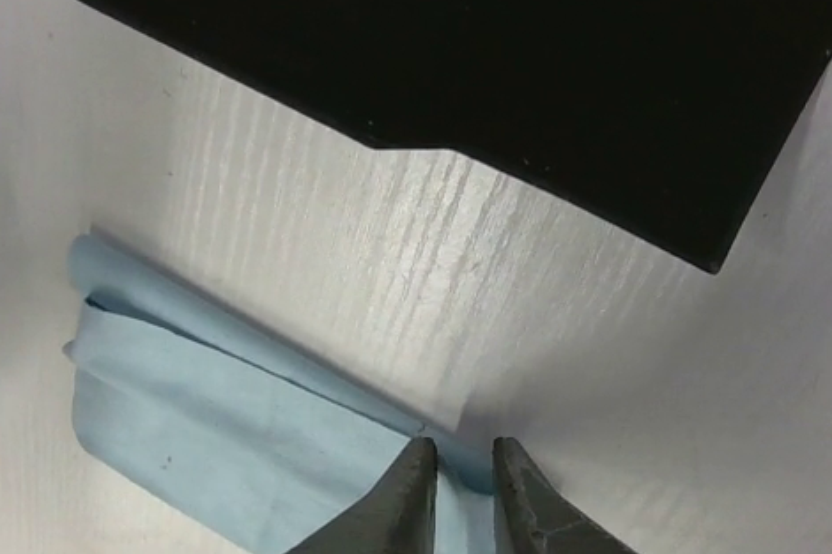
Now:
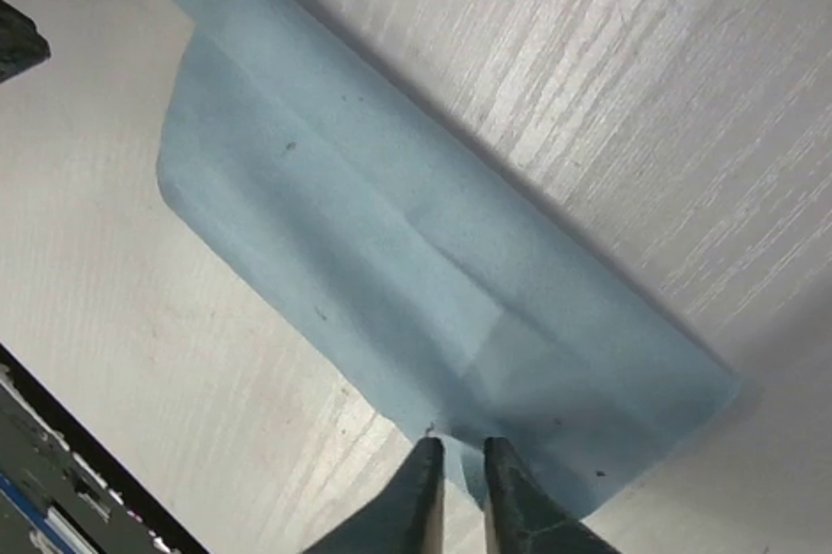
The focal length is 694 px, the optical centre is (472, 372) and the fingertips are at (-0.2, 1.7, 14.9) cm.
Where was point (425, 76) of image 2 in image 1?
[275, 324]
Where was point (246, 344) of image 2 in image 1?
out of view
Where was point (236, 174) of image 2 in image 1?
[137, 416]
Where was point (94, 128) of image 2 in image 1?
[15, 399]
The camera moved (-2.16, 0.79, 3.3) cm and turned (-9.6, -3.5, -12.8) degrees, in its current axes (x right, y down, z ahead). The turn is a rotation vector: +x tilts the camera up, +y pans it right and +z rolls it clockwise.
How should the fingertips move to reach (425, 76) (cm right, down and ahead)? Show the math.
In image 1: (275, 324)
Lens distortion: small
With the camera's turn undone = (275, 324) rotated by (9.6, 3.5, 12.8) degrees = (343, 168)
Disparity in y = 168 − 76 = 92 px
Pixels from centre = 168 − 372 = -204 px
Depth = (focal length × move down − pixels from centre × move ahead) / disparity = (694 × 0.79 − (-204) × 3.3) / 92 = (548.26 − (-673.2)) / 92 = 1221.46 / 92 = 13.3 cm
Right of the camera = (x − centre x) × depth / focal length = (425 − 472) × 13.3 / 694 = -0.9 cm
Down from the camera = (y − centre y) × depth / focal length = (76 − 372) × 13.3 / 694 = -5.7 cm
From the fingertips = (right, down, depth) − fingertips = (-0.9, -5.7, 13.3) − (-0.2, 1.7, 14.9) = (-0.7, -7.4, -1.6) cm
Is that point where the fingertips would close? no
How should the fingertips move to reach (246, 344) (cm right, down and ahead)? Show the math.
In image 1: out of view, so can't triangulate
Estimated depth ≈ 18.7 cm
Right of the camera = (x − centre x) × depth / focal length = (246 − 472) × 18.7 / 694 = -6.1 cm
Down from the camera = (y − centre y) × depth / focal length = (344 − 372) × 18.7 / 694 = -0.8 cm
From the fingertips = (right, down, depth) − fingertips = (-6.1, -0.8, 18.7) − (-0.2, 1.7, 14.9) = (-5.9, -2.5, 3.8) cm
Is that point where the fingertips would close? no
